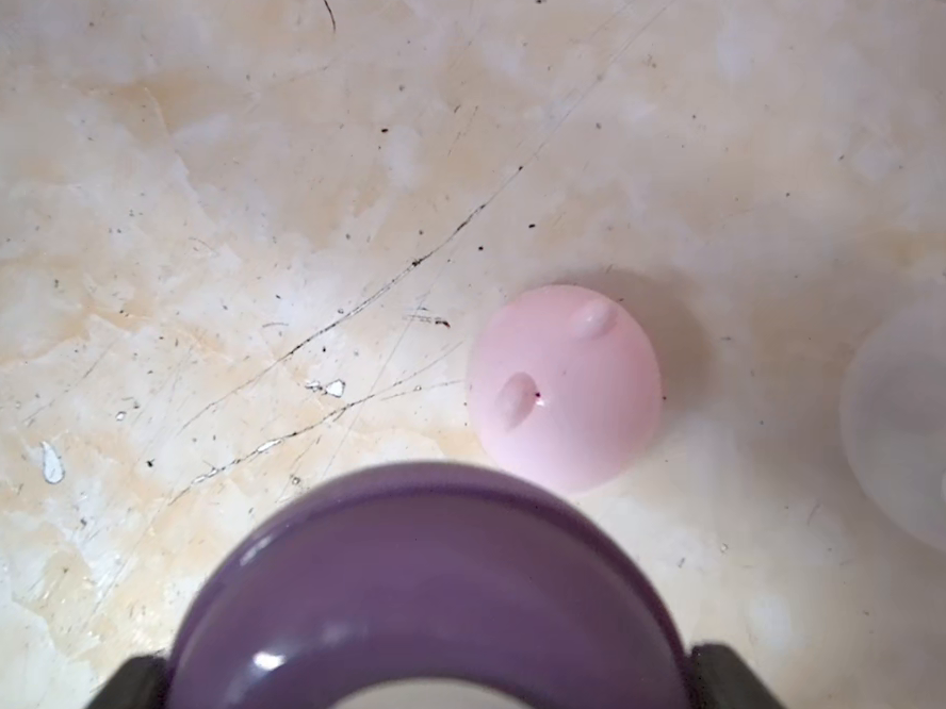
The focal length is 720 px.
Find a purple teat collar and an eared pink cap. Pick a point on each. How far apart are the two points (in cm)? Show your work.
Purple teat collar: at (421, 565), depth ≈ 7.7 cm
Eared pink cap: at (565, 390), depth ≈ 22.1 cm
Difference in the image plane ≈ 4.5 cm
Depth difference = 22.1 − 7.7 = 14.4 cm
Total distance = √(difference in the image plane² + depth difference²) = √(4.5² + 14.4²) = 15.1 cm
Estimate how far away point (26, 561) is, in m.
0.282
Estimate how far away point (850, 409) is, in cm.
25.7
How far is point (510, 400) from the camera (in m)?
0.224
